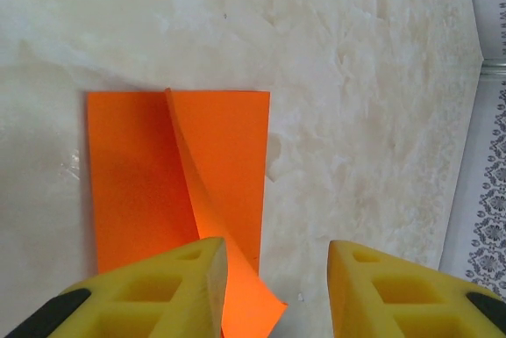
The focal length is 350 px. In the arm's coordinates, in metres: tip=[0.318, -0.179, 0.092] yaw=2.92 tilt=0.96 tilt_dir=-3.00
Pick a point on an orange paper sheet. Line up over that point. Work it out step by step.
Orange paper sheet: pixel (145, 212)
Spot straight below the gripper: (125, 195)
Error right in the image ≈ 0.007 m
Error up in the image ≈ -0.010 m
Image right, in the arm's axes = (cos(yaw), sin(yaw)) = (cos(2.92), sin(2.92)) = (-0.976, 0.220)
Image up, in the arm's axes = (-sin(yaw), cos(yaw)) = (-0.220, -0.976)
Move = error right × image right + error up × image up = 0.007 × (-0.976, 0.220) + (-0.010) × (-0.220, -0.976) = (-0.005, 0.011) m
New position = tip + move = (0.318, -0.179) + (-0.005, 0.011) = (0.313, -0.168) m
Distance to move = √((-0.005)² + 0.011²) = 0.012 m
Lined up before moving (within 0.02 m)? 0.012 < 0.02, so yes
